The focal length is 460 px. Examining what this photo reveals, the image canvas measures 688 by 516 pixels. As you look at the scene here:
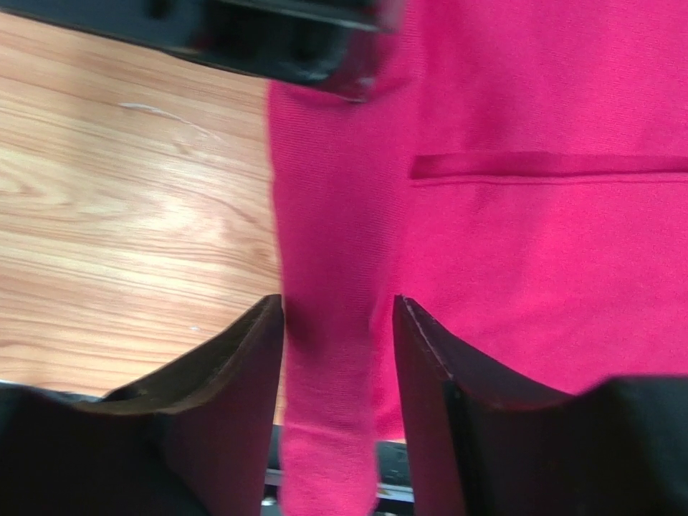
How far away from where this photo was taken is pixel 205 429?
0.203 ft

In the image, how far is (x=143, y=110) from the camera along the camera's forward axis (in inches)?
6.33

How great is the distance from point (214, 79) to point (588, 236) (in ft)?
0.507

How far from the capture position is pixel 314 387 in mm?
169

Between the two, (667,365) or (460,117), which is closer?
(460,117)

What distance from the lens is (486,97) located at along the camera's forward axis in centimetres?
16.7

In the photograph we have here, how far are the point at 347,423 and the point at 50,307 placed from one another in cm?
12.3

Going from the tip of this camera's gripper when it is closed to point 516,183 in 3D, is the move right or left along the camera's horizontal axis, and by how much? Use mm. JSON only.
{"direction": "right", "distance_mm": 68}

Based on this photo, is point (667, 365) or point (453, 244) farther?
point (667, 365)

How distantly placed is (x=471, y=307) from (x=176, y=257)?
119 mm

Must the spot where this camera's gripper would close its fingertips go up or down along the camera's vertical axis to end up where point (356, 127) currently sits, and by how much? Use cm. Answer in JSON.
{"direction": "up", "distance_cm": 5.9}

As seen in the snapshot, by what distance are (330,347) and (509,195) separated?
9.0 centimetres

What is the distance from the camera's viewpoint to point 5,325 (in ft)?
0.582

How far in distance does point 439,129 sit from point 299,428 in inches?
4.84

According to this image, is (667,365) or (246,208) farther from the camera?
(667,365)

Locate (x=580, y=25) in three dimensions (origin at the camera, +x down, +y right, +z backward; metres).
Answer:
(-0.082, 0.084, -0.163)

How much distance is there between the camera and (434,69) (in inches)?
6.38

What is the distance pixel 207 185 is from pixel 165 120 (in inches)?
1.06

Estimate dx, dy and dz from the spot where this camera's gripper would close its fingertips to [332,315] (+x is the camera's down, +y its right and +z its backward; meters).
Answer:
(0.004, -0.002, -0.014)

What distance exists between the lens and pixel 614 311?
0.194m

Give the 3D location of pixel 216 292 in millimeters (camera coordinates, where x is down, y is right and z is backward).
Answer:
(13, -50, -181)

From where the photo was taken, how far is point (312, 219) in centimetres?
15.6

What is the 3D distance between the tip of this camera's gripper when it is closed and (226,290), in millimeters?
54

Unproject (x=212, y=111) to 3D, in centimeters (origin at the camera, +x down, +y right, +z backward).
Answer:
(-5.2, -4.7, -16.3)

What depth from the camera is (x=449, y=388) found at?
7.7 centimetres
